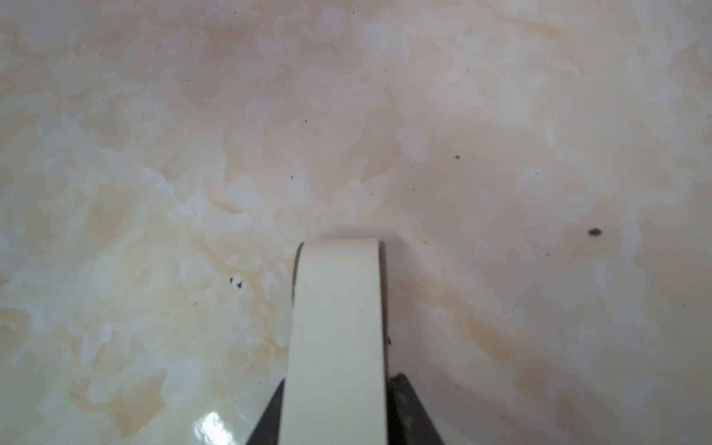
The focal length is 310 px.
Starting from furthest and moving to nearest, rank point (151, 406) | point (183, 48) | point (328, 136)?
1. point (183, 48)
2. point (328, 136)
3. point (151, 406)

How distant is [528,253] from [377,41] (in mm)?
113

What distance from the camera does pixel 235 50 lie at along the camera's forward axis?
6.20 inches

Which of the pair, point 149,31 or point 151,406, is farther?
point 149,31

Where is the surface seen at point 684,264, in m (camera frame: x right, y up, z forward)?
(0.109, -0.013, 0.110)

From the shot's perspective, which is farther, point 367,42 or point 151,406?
point 367,42

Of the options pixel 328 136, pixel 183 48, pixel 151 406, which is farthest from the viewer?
pixel 183 48

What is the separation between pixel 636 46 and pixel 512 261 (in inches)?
4.48

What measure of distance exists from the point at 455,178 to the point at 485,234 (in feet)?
0.076

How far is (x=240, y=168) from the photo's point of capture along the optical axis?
0.133m

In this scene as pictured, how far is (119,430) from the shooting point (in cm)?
10.1

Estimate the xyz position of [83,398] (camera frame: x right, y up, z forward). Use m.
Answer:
(-0.094, -0.057, 0.105)

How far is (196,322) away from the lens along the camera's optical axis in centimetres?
11.2

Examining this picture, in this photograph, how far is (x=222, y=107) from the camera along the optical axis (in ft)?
0.475

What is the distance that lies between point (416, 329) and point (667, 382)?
0.074 m

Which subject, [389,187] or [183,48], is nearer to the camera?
[389,187]

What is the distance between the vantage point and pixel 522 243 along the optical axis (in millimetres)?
115

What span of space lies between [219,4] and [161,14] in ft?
0.112

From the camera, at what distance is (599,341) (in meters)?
0.103

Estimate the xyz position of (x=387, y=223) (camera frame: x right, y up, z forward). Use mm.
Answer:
(11, 0, 120)

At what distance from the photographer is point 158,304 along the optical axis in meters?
0.115

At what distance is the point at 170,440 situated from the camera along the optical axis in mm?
99

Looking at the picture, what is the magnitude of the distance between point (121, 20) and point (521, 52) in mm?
216
